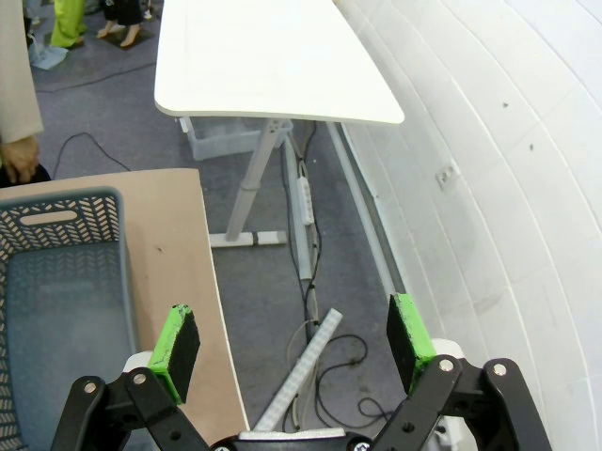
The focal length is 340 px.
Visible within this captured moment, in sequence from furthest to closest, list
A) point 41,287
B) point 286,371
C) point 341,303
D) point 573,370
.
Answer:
point 341,303, point 286,371, point 573,370, point 41,287

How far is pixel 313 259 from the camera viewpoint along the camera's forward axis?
61.76 inches

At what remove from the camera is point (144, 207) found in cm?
48.0

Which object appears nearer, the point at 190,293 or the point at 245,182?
the point at 190,293

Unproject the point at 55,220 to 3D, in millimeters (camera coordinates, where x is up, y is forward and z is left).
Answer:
(18, 371, 325)

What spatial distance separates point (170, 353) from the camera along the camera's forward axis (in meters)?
0.106

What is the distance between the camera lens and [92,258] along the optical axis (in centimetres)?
41.5

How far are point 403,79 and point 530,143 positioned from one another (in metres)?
0.730

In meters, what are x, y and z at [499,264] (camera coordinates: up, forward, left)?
(-0.108, 1.077, -0.709)

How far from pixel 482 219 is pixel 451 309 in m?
0.417

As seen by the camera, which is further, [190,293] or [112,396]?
[190,293]

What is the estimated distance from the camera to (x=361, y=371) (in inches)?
54.71

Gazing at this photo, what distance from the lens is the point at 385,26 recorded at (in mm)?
1469

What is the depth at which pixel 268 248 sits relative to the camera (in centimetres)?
153.2

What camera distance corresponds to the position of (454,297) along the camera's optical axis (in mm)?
1297

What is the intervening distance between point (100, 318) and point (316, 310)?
114.6 centimetres

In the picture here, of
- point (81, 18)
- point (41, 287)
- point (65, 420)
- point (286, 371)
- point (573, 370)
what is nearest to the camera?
point (65, 420)

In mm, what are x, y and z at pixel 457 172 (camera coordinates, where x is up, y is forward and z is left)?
(241, 1227, -610)

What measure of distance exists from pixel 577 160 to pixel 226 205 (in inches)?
55.64

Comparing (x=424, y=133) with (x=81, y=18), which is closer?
(x=424, y=133)

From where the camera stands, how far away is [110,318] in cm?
39.1

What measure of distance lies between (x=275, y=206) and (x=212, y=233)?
0.343m

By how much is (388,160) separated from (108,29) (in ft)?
6.814
